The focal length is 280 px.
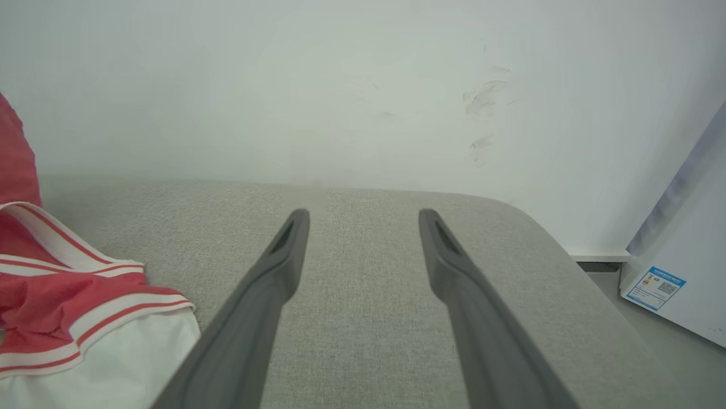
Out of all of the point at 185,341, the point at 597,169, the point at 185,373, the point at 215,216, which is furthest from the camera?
the point at 597,169

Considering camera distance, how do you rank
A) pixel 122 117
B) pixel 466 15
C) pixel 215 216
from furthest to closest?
pixel 122 117
pixel 466 15
pixel 215 216

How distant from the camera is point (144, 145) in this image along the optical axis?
57.9 centimetres

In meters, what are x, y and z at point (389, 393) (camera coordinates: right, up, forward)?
(0.018, -0.130, 0.184)

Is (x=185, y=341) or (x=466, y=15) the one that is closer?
(x=185, y=341)

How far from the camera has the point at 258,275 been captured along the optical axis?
80 millimetres

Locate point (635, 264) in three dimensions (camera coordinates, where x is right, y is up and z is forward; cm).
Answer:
(72.7, -16.9, 70.8)

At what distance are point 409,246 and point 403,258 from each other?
0.022m

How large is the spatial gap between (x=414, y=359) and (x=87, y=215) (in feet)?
1.282

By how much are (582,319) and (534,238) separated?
12.7 centimetres

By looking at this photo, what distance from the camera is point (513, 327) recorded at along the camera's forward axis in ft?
0.208

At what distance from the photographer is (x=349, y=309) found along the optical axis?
0.234m

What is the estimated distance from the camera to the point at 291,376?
0.186 metres

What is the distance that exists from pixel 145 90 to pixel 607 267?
4.104 feet

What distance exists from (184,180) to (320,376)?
0.362m

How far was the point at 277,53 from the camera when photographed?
1.633ft

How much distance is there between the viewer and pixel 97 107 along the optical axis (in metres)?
0.535

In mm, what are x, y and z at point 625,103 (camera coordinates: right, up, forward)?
(549, 206, 556)

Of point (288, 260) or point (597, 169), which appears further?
point (597, 169)

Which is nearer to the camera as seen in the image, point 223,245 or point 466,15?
point 223,245

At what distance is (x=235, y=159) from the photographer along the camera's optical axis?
600 millimetres

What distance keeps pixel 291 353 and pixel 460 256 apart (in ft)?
0.556

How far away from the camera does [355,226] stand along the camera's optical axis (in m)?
0.332
